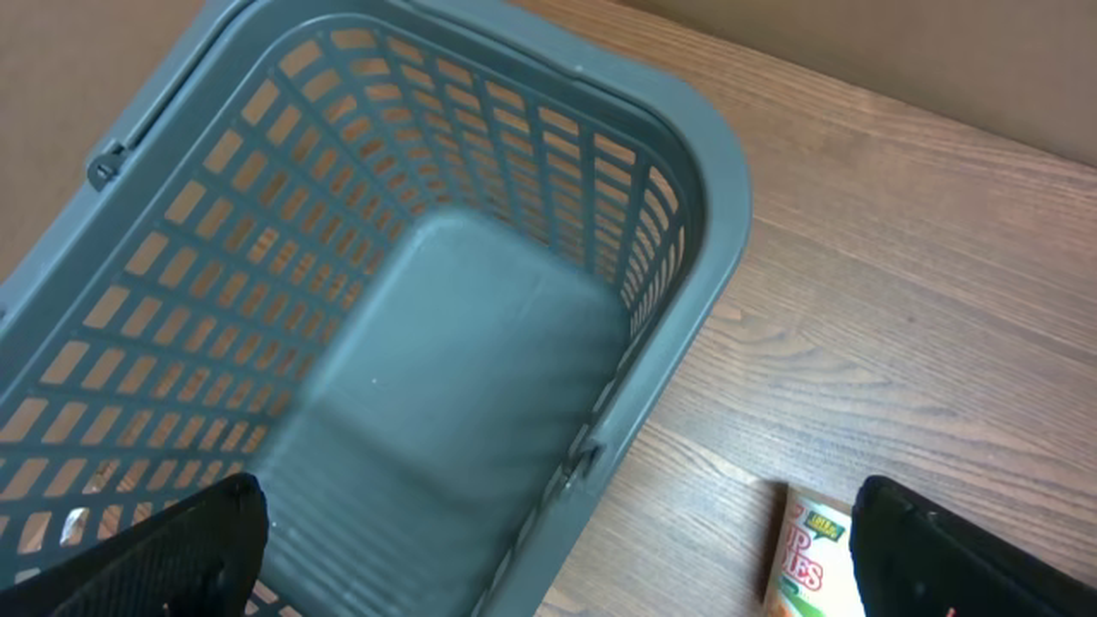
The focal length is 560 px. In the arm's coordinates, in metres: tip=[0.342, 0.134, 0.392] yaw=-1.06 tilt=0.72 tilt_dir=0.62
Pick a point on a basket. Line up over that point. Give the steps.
Basket: pixel (364, 148)
Where the gripper would land: (578, 480)
Offset right in the image ≈ -0.165 m
Offset up in the image ≈ 0.228 m
Image right, in the arm's axes = (cos(yaw), sin(yaw)) = (cos(-1.06), sin(-1.06)) = (0.489, -0.872)
Image up, in the arm's axes = (-sin(yaw), cos(yaw)) = (0.872, 0.489)
Move = offset right * image right + offset up * image up = -0.165 * (0.489, -0.872) + 0.228 * (0.872, 0.489) = (0.118, 0.255) m
Target = tip + move = (0.342, 0.134) + (0.118, 0.255) = (0.460, 0.389) m
Distance to move = sqrt(0.118^2 + 0.255^2) = 0.281 m
Lined up before moving (within 0.02 m)? 0.281 >= 0.02, so no
